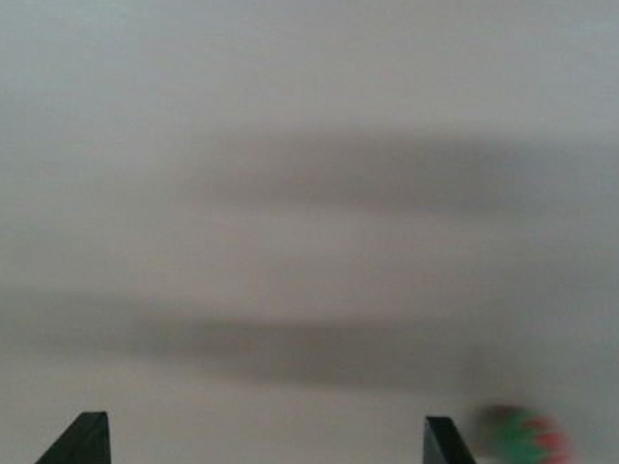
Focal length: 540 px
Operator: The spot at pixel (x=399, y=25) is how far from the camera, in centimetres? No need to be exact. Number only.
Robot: 21
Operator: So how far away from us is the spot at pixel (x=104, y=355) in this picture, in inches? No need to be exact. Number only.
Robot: 10
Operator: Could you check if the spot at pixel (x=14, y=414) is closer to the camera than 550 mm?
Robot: yes
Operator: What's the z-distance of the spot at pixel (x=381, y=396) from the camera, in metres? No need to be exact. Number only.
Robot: 0.26
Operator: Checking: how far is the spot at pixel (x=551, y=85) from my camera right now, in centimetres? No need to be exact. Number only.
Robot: 22
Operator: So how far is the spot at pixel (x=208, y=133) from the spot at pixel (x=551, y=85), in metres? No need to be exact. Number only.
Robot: 0.14
